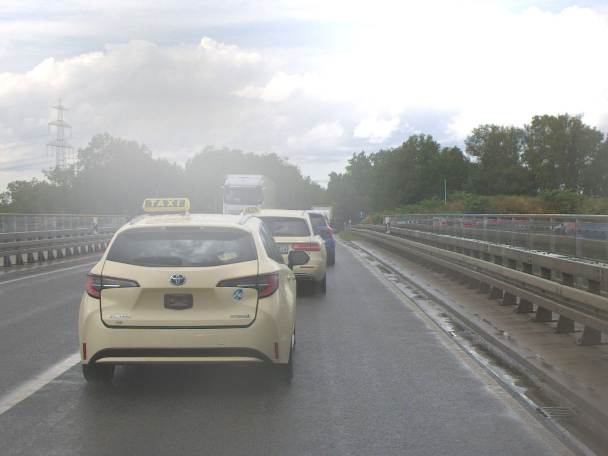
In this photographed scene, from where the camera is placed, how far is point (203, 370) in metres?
9.97

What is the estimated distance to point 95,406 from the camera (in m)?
10.1

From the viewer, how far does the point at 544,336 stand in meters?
14.2

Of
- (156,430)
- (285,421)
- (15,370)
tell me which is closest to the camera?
(156,430)

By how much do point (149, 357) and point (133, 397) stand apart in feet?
1.32

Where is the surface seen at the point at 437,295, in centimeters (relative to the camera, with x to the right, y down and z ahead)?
(229, 115, 2240)

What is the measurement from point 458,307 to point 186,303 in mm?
9574

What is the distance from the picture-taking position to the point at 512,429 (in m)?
8.92

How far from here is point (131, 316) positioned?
9961 mm

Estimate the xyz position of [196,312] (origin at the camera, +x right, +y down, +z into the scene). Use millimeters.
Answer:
(-823, 644, 10020)

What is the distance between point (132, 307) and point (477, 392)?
9.49 ft

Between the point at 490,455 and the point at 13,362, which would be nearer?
the point at 490,455

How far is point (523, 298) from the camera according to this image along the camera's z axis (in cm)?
1834

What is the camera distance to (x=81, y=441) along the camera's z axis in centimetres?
841

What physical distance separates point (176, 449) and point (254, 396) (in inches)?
81.7

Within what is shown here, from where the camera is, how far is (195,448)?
26.7 ft

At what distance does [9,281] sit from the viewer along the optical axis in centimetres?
2583

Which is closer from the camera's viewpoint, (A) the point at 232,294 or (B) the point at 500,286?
(A) the point at 232,294

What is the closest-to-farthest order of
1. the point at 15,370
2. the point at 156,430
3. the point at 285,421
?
the point at 156,430 → the point at 285,421 → the point at 15,370

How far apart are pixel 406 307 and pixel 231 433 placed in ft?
36.5

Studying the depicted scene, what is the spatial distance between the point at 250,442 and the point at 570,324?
267 inches

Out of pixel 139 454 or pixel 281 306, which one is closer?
pixel 139 454

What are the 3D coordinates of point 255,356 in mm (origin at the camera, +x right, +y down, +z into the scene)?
(-374, 979, 10007)
